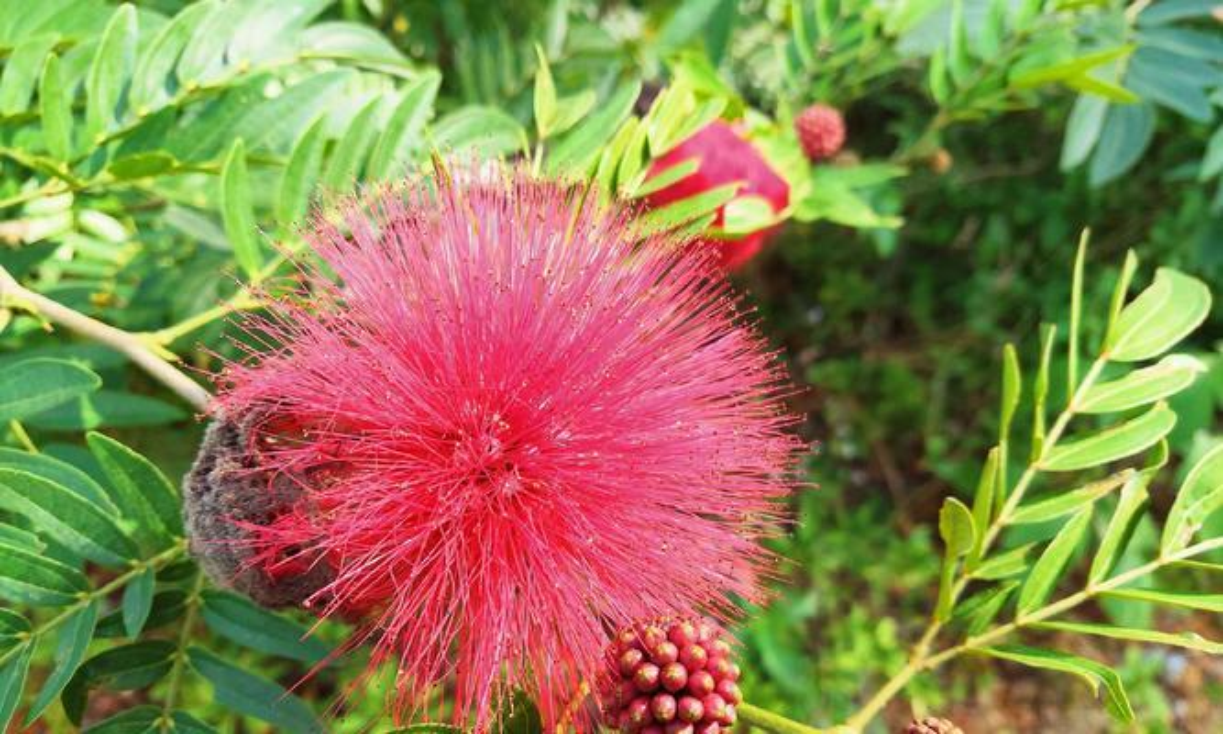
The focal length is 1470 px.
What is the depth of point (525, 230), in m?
0.175
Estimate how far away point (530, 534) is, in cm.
16.7
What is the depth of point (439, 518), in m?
0.167
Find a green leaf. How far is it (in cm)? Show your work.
Location: (1075, 316)
Edges: (1068, 400), (1084, 230)
Size in the image = √((1084 - 1068)² + (400 - 230)²) = 171 px
Real size ≈ 2.2 cm
Distance = focal length · real size / size in the image = 1470 · 2.2 / 171 = 18.9 cm
